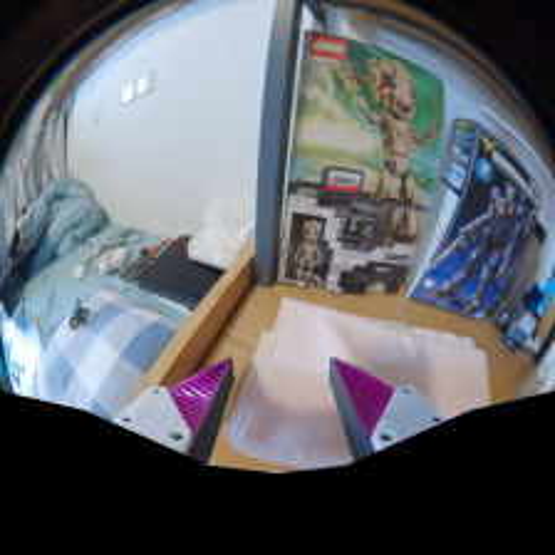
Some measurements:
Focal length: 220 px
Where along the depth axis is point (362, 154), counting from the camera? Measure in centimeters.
~20.0cm
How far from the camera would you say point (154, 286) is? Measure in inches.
~17.6in
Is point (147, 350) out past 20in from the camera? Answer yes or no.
no
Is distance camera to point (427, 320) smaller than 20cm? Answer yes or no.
no
